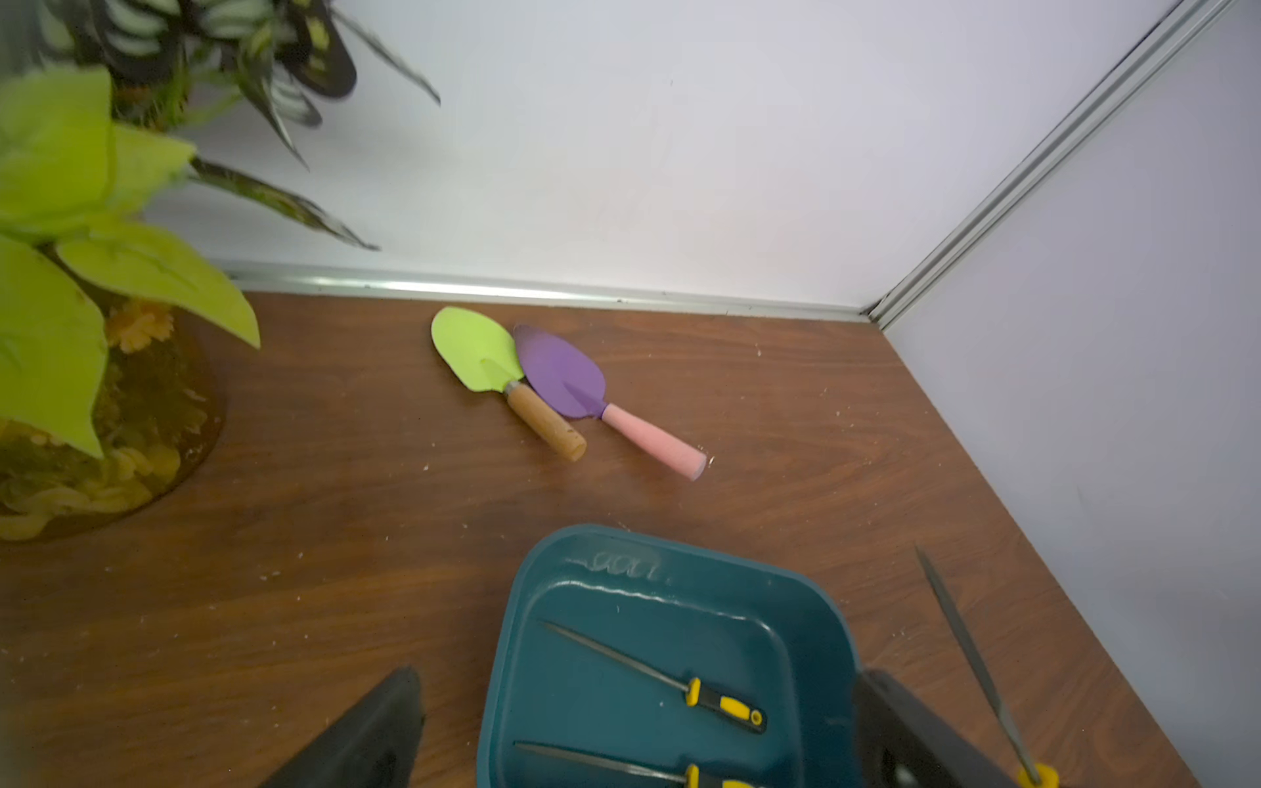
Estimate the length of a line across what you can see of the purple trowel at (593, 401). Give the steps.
Physical size ≈ 19.3 cm
Edge pixels: (513, 334), (675, 470)
Size in pixels = sqrt((675 - 513)^2 + (470 - 334)^2) = 212 px
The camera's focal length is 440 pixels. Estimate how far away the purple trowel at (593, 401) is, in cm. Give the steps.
Distance = focal length * physical size / size in pixels = 440 * 19.3 / 212 = 40.1 cm
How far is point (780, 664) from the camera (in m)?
0.349
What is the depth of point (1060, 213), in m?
0.550
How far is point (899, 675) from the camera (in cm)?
39.7
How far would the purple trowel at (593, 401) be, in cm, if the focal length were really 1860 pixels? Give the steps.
Distance = focal length * physical size / size in pixels = 1860 * 19.3 / 212 = 169.3 cm
